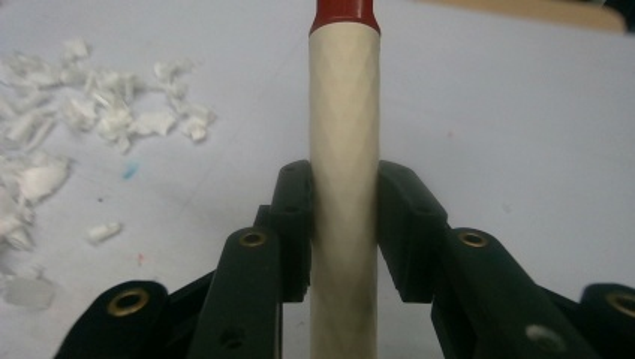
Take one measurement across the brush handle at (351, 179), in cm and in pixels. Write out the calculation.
Real size ≈ 1.9 cm
Endpoints: (313, 179), (376, 179)
Size in pixels = 376 − 313 = 63 px
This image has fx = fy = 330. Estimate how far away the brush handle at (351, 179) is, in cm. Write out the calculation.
Depth = focal length × real size ÷ size in pixels = 330 × 1.9 ÷ 63 = 10.0 cm
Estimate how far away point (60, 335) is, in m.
0.148
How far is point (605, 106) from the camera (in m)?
0.231
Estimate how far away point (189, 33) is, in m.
0.281
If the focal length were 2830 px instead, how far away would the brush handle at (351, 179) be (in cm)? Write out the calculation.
Depth = focal length × real size ÷ size in pixels = 2830 × 1.9 ÷ 63 = 85.3 cm
